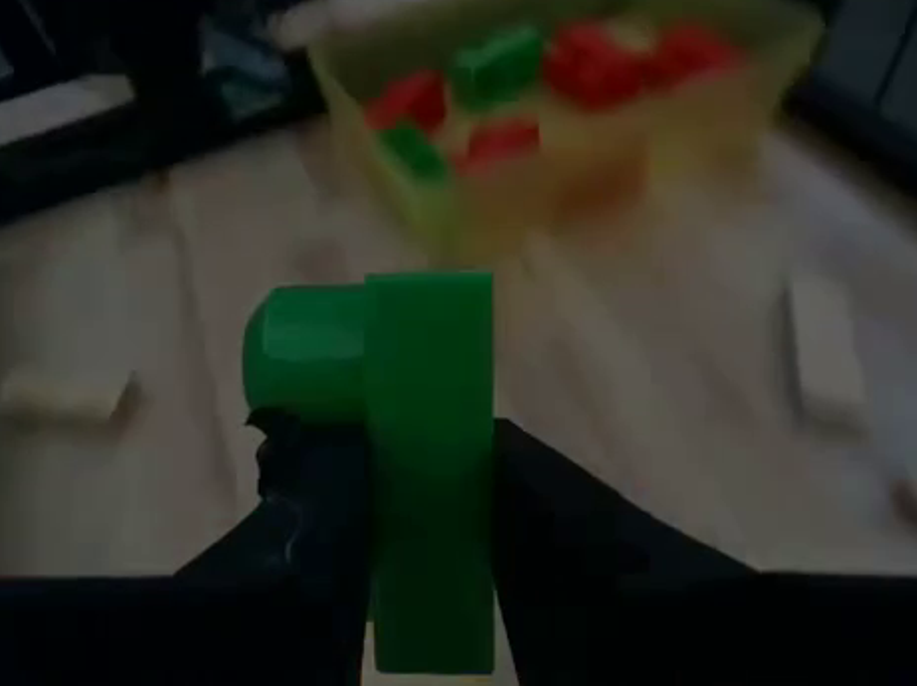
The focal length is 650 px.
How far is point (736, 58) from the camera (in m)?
0.393
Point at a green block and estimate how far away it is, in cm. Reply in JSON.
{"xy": [494, 72], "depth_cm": 44.6}
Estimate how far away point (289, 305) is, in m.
0.101
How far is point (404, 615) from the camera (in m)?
0.096
